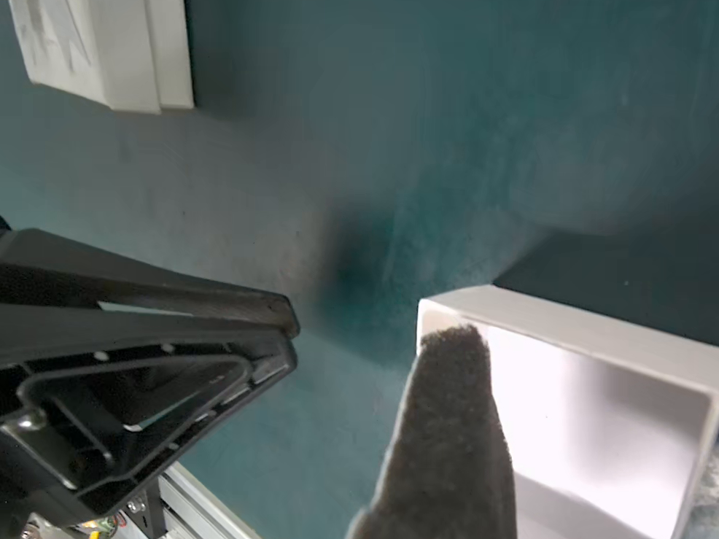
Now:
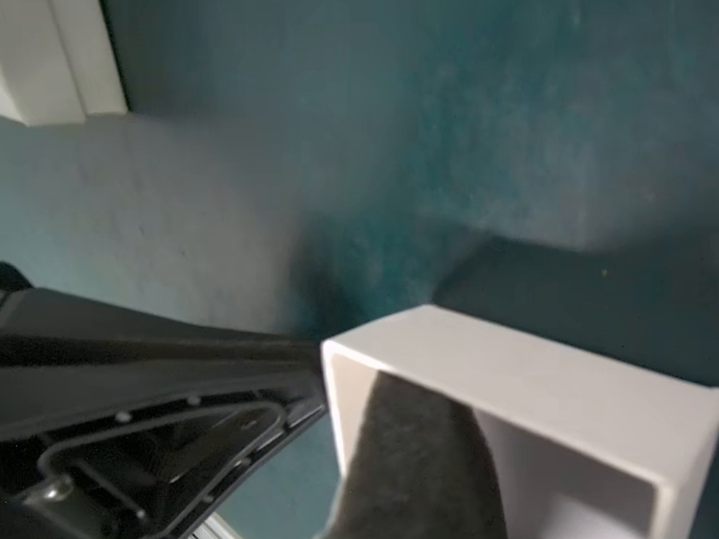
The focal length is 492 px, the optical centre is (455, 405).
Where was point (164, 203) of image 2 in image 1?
[215, 190]
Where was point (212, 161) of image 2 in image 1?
[278, 160]
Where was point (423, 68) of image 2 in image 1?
[497, 114]
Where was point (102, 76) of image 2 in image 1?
[177, 73]
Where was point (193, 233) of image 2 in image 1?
[243, 220]
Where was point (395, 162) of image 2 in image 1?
[461, 182]
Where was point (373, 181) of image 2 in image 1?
[438, 194]
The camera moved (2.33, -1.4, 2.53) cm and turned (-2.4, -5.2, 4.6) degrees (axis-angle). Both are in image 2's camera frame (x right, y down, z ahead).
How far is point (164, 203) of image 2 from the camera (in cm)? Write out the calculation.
Match in image 1: (215, 190)
Lens distortion: small, but non-square pixels can throw off triangulation
Estimated depth: about 19.4 cm
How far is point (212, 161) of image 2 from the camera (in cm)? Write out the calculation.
Match in image 1: (278, 160)
Lens distortion: small, but non-square pixels can throw off triangulation
Estimated depth: about 16.2 cm
